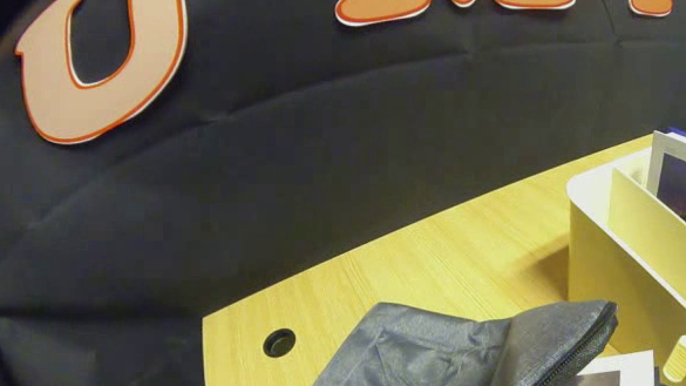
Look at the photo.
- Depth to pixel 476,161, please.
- 61.7 cm
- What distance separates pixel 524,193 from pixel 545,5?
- 40.2 cm
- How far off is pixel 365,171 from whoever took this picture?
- 56.8 cm
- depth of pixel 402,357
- 37.7 cm
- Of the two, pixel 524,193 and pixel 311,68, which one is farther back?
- pixel 524,193
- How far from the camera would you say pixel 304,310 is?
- 56.4 cm
